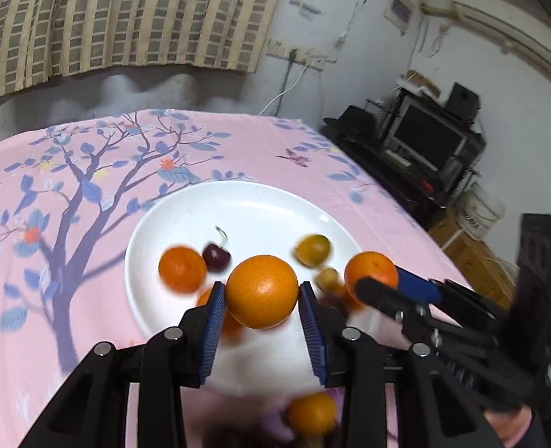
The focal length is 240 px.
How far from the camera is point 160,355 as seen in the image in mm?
61

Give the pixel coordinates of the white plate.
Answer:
(264,203)

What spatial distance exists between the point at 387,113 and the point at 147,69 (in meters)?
1.28

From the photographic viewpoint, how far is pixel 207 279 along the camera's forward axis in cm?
21.8

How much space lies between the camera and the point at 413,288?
0.527 ft

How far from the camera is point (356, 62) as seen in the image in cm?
107.4

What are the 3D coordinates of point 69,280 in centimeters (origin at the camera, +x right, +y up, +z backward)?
(-19.6, -5.3, -16.1)

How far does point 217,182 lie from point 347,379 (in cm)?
27.2

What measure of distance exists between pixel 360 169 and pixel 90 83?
37.65 inches

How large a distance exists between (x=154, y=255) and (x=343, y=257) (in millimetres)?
214

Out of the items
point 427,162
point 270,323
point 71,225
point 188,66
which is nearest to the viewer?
point 270,323

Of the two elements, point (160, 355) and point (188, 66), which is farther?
point (188, 66)

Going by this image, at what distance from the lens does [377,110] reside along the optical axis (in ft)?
4.04

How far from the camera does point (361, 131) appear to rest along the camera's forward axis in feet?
3.62

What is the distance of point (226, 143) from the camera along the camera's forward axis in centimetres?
45.3

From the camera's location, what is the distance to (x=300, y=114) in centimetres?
116.7

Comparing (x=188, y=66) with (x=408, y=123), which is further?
(x=408, y=123)

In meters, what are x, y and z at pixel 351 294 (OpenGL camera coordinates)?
(0.057, -0.051, -0.166)
